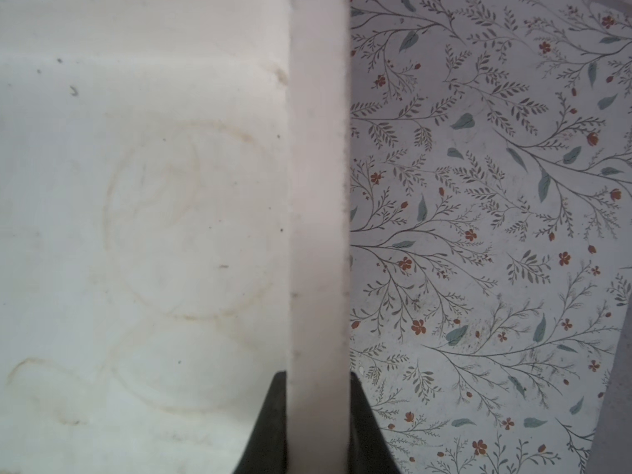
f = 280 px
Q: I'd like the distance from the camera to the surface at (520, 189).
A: About 14.2 in.
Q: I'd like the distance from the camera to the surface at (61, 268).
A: About 4.3 in.
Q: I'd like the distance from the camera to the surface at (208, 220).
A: About 4.4 in.
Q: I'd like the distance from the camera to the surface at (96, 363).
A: About 4.3 in.
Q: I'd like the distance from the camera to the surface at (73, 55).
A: About 3.9 in.
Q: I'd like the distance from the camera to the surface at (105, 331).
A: About 4.3 in.
